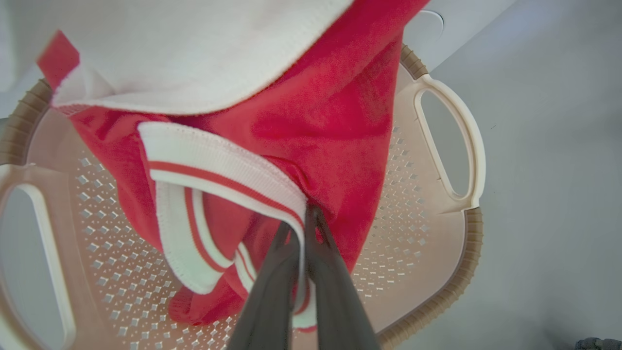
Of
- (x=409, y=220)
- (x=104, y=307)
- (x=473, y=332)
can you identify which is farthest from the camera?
(x=473, y=332)

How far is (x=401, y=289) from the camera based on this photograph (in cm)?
18.4

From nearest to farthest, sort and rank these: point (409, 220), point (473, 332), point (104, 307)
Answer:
point (104, 307) < point (409, 220) < point (473, 332)

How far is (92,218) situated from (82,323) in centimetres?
6.9

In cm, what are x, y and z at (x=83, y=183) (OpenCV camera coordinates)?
(-15.9, 1.0, 16.1)

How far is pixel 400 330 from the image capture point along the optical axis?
5.98 inches

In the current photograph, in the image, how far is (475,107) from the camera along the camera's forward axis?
0.37m

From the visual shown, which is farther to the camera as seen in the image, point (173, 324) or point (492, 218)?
point (492, 218)

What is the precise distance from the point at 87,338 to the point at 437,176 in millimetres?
261

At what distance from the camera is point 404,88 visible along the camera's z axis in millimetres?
195

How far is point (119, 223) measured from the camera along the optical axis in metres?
0.19

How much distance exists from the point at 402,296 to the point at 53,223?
238mm

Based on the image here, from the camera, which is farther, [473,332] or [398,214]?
[473,332]

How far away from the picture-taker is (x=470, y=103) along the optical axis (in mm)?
371

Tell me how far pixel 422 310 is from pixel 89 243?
0.765 ft

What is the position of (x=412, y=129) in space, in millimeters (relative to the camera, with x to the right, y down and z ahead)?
(87, -34, 204)

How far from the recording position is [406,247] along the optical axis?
21.3 cm

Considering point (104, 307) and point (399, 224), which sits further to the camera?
point (399, 224)

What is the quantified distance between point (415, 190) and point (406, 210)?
0.02 metres

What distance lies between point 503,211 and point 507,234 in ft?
0.11

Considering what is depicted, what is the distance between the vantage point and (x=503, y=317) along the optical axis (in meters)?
0.32

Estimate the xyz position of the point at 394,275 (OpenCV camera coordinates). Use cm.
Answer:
(7.1, 9.0, 20.0)

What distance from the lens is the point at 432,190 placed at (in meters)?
0.20
